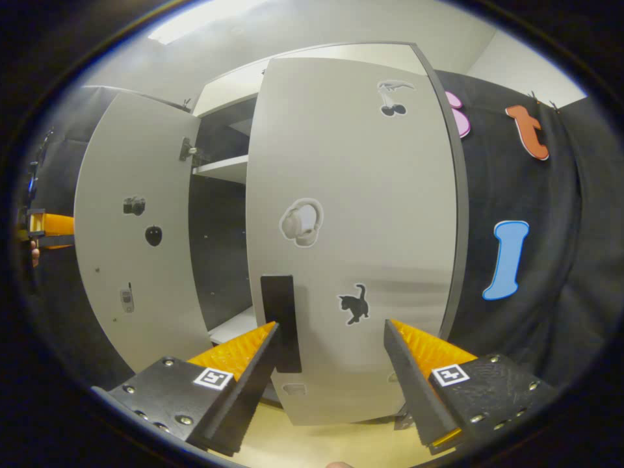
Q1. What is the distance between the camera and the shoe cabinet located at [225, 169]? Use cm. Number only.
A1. 40.5

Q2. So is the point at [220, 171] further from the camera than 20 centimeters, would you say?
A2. Yes.

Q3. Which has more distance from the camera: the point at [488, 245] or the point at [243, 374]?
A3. point at [488, 245]

